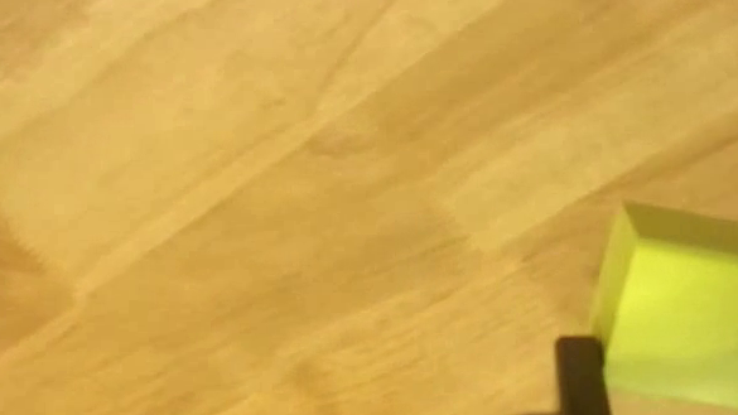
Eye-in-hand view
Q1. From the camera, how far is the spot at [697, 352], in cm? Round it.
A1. 15

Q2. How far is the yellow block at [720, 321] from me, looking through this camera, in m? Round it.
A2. 0.14

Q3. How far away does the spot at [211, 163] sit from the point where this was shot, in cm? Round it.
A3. 38

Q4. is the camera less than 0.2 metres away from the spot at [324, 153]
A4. Nope

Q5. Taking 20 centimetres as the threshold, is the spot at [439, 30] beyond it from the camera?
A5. Yep

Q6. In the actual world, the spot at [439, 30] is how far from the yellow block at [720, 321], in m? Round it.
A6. 0.21

